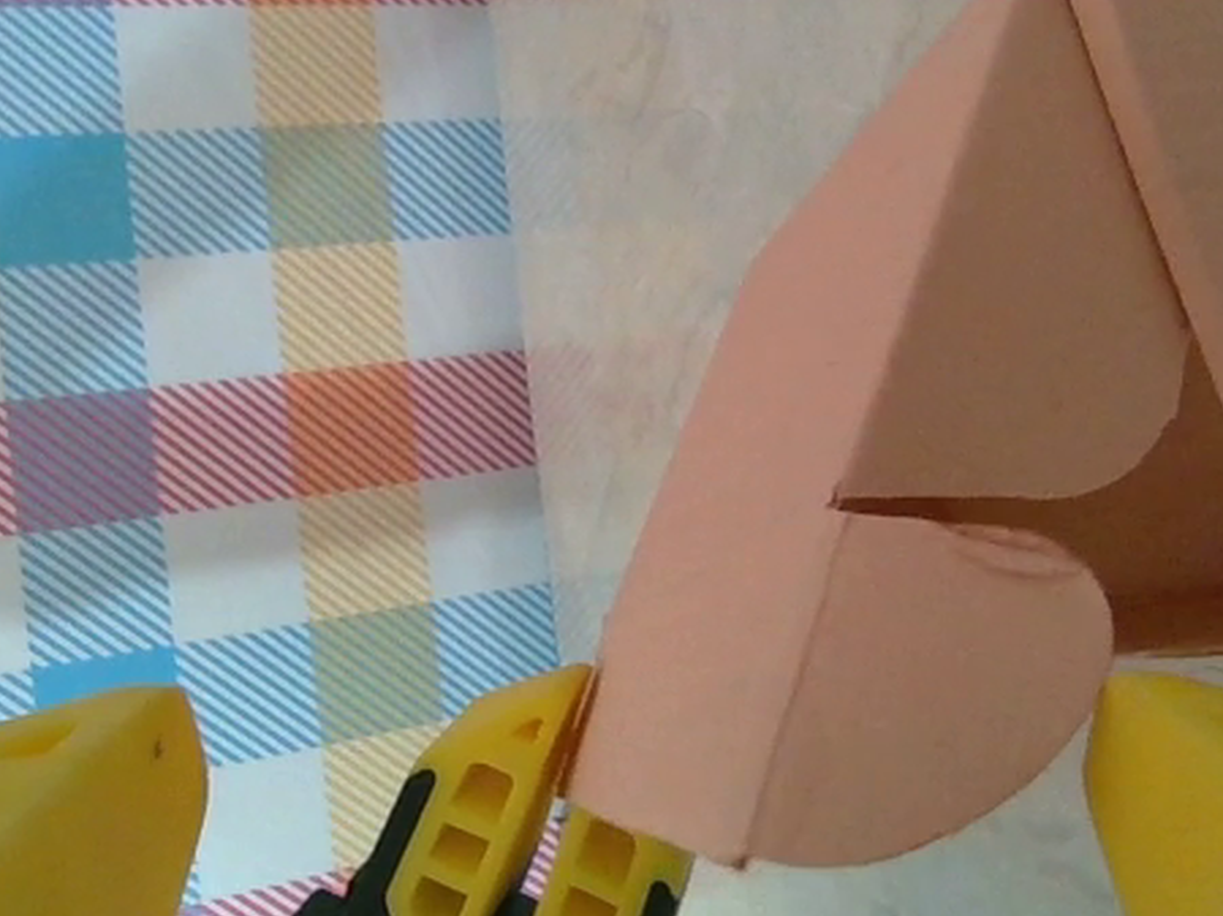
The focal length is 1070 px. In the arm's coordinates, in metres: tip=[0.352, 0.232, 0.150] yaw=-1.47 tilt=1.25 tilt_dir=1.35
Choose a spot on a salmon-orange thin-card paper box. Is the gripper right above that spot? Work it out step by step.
Salmon-orange thin-card paper box: at (1104, 335)
Spot straight below the gripper: (1001, 665)
Error right in the image: about -0.023 m (measured parallel to the ground, though from here the point appears right of the landing spot)
Error up in the image: about 0.027 m
Image right, in the arm's axes = (cos(yaw), sin(yaw)) = (cos(-1.47), sin(-1.47)) = (0.101, -0.995)
Image up, in the arm's axes = (-sin(yaw), cos(yaw)) = (0.995, 0.101)
Move = error right * image right + error up * image up = -0.023 * (0.101, -0.995) + 0.027 * (0.995, 0.101) = (0.025, 0.026) m
New position = tip + move = (0.352, 0.232) + (0.025, 0.026) = (0.377, 0.258) m
Distance to move = sqrt(0.025^2 + 0.026^2) = 0.036 m
Lined up (within 0.02 m)? 0.036 >= 0.02, so no
